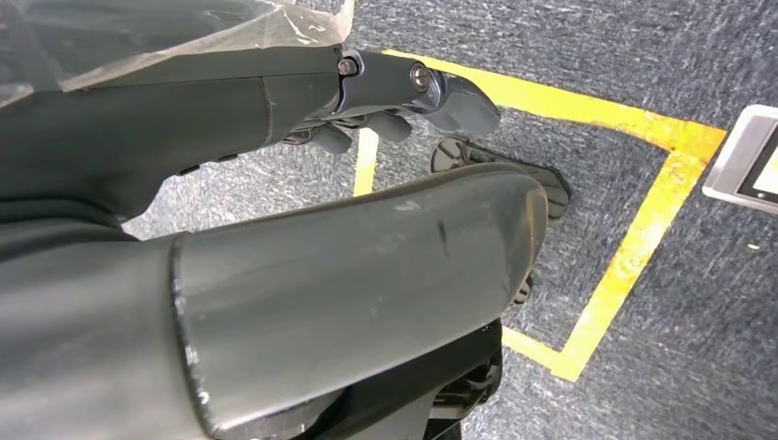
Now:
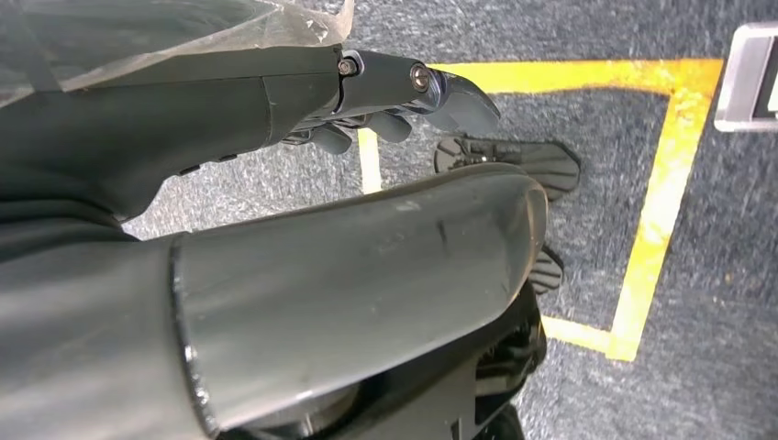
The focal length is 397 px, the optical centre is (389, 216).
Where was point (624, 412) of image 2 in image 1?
[555, 423]
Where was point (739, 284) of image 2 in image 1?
[685, 336]
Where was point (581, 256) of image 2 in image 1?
[550, 279]
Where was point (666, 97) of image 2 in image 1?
[666, 153]
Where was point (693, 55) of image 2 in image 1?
[700, 120]
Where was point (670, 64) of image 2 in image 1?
[677, 123]
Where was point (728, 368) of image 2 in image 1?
[656, 405]
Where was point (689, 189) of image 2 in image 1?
[664, 242]
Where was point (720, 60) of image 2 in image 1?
[724, 131]
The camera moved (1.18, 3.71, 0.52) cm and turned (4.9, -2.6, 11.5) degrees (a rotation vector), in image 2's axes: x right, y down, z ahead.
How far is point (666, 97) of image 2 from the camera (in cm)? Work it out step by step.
In image 1: (666, 153)
Lens distortion: small
With the camera's turn undone = (666, 153) rotated by (-4.9, 2.6, -11.5) degrees = (674, 129)
Parallax in y = 129 - 97 = 32 px
Pixels from centre = 129 - 216 = -87 px
Depth = (focal length * move down - pixels from centre * move ahead) / parallax = (397 * 3.71 - (-87) * 0.52) / 32 = (1472.87 - (-45.24)) / 32 = 1518.11 / 32 = 47.4 cm
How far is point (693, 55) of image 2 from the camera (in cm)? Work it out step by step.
In image 1: (700, 120)
Lens distortion: small
With the camera's turn undone = (700, 120) rotated by (-4.9, 2.6, -11.5) degrees = (699, 90)
Parallax in y = 90 - 55 = 35 px
Pixels from centre = 90 - 216 = -126 px
Depth = (focal length * move down - pixels from centre * move ahead) / parallax = (397 * 3.71 - (-126) * 0.52) / 35 = (1472.87 - (-65.52)) / 35 = 1538.39 / 35 = 44.0 cm
